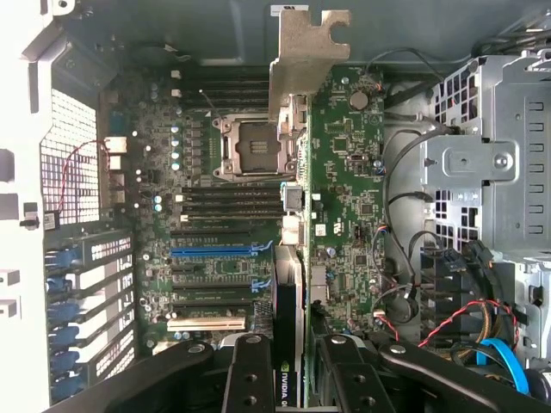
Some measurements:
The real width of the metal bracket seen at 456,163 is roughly 1.9 inches.
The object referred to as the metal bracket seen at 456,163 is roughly 3.5 inches long.
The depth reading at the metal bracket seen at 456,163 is 12.0 inches.
